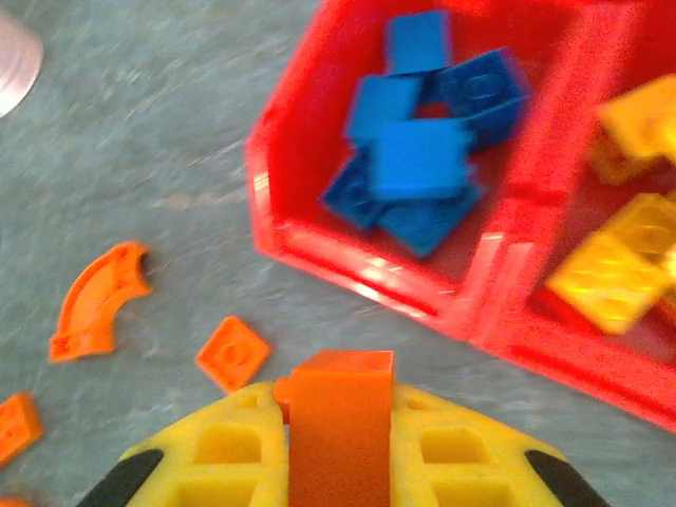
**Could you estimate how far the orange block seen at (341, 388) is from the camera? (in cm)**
about 7.8 cm

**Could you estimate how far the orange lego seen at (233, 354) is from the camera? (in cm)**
about 23.7 cm

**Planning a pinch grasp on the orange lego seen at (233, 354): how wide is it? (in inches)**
about 1.3 in

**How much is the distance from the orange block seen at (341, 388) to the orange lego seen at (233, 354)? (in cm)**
about 17.4 cm

